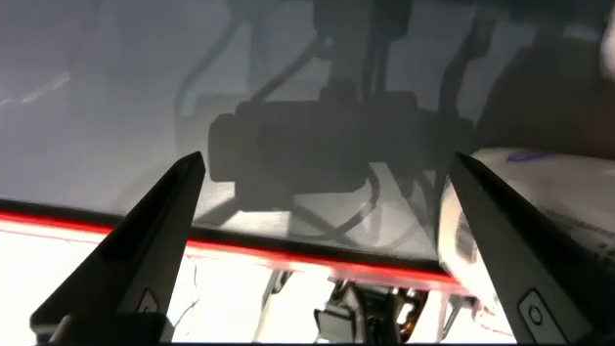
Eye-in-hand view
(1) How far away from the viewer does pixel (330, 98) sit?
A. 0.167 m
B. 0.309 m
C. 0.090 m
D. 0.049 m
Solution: A
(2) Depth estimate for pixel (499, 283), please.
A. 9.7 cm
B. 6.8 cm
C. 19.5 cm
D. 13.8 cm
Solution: A
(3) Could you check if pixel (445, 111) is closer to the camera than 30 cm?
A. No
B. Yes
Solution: B
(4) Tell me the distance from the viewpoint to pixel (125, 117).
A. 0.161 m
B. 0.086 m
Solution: A
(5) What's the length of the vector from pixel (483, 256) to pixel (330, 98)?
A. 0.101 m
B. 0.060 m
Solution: A
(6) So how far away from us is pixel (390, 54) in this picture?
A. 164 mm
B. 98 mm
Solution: A
